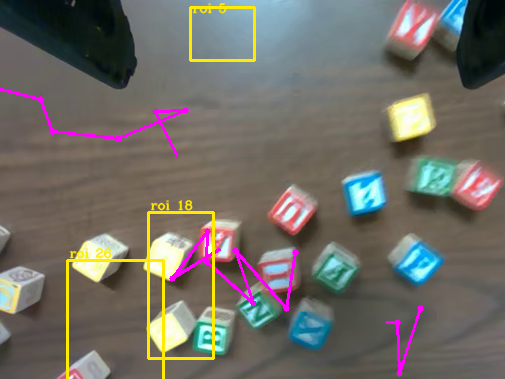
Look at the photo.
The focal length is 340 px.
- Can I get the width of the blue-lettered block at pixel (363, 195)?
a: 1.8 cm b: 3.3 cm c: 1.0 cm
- b
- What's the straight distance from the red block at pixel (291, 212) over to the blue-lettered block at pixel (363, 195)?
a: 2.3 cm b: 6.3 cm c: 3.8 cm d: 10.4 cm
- b
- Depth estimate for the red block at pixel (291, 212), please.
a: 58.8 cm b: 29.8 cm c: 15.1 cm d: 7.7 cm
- b
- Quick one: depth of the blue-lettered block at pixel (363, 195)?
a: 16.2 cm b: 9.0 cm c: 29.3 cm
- c
